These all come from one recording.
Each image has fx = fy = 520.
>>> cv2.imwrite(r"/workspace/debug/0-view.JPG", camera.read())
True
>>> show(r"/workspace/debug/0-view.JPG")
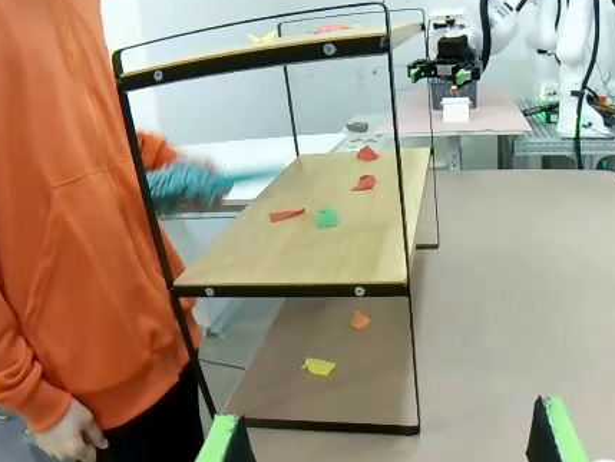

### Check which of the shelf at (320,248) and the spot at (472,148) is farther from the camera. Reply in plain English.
The spot at (472,148), it's more distant.

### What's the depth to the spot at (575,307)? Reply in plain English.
Maybe 0.579 m.

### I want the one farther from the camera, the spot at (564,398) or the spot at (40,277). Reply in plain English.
The spot at (40,277) is the farther one.

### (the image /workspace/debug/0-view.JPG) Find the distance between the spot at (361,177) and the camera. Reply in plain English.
The spot at (361,177) sits about 0.625 m away.

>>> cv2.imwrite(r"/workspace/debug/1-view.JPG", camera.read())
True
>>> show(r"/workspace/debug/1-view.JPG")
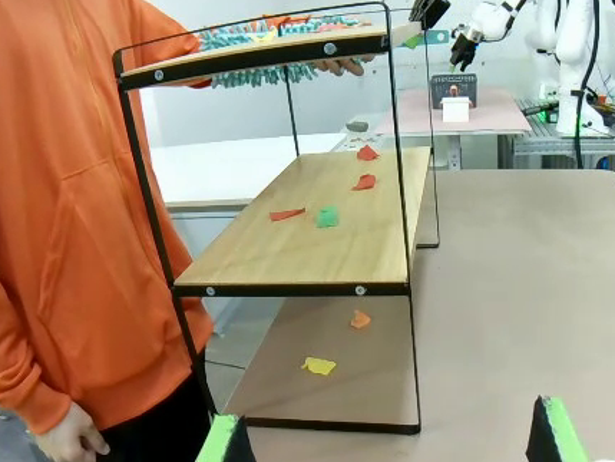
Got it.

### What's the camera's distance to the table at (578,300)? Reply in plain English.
About 0.594 m.

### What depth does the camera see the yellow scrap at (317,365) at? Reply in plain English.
0.558 m.

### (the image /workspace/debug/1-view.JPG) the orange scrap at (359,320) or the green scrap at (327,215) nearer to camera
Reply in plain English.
The green scrap sits closer.

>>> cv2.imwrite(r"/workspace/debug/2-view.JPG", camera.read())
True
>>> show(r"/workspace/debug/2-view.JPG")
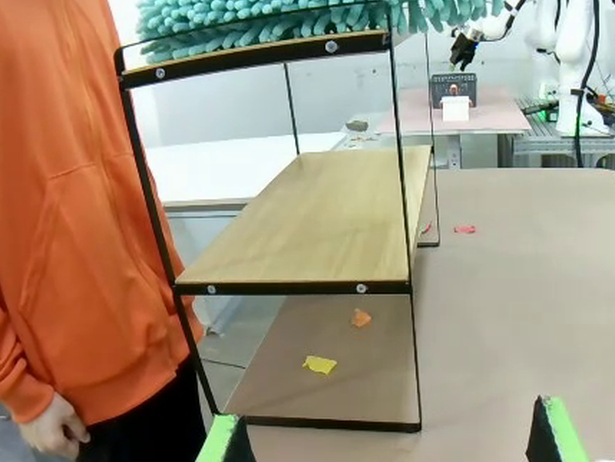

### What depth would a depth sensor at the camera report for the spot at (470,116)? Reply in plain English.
The spot at (470,116) sits about 2.047 m away.

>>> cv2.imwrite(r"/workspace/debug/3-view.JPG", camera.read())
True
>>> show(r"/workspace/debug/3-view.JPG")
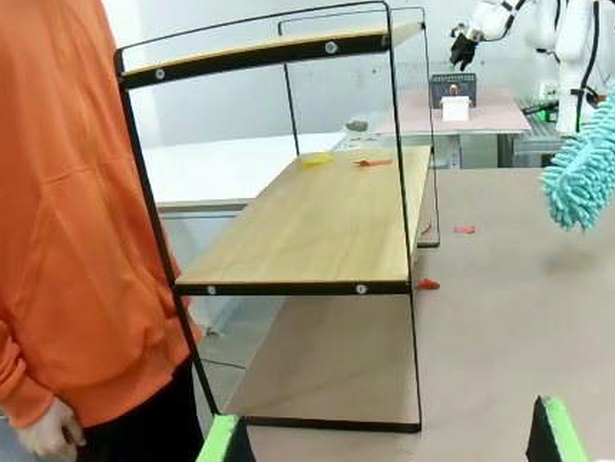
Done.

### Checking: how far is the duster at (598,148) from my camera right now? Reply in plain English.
It's about 0.627 m away.

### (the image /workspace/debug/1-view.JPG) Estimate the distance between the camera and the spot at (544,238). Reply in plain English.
0.761 m or so.

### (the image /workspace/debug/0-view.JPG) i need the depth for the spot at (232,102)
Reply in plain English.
Roughly 2.695 m.

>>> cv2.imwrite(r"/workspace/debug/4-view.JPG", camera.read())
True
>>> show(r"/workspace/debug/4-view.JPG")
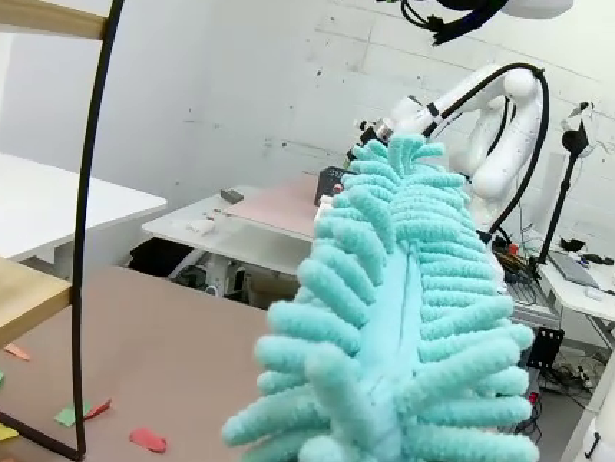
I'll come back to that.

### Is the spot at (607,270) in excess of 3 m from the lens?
no

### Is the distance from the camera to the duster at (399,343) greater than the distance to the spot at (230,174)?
no

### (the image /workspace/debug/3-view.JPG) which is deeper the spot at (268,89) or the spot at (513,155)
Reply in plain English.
I think the spot at (268,89).

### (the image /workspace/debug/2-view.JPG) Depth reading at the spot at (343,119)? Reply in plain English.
Close to 3.708 m.

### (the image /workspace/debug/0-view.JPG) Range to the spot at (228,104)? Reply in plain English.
It's 2.648 m away.

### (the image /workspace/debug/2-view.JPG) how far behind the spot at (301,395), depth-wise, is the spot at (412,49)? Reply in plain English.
Approximately 2.933 m.

